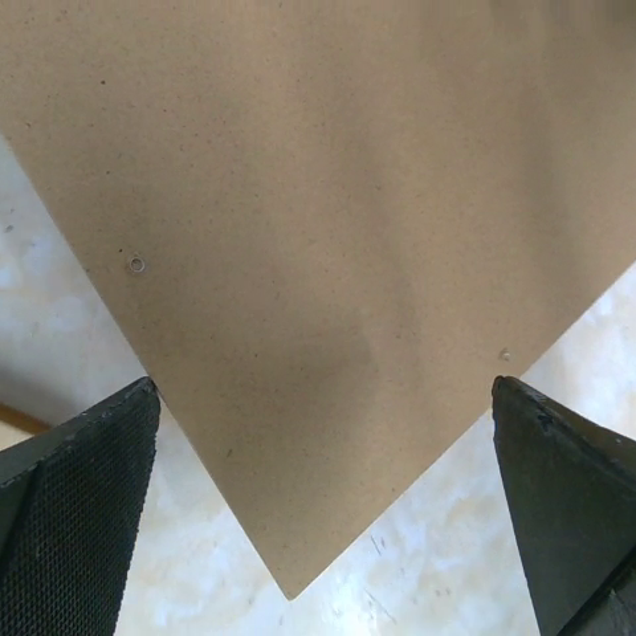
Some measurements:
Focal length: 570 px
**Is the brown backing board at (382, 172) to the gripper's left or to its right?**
right

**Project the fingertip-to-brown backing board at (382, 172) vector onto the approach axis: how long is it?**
10.6 cm

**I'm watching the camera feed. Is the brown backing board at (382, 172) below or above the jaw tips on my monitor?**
above

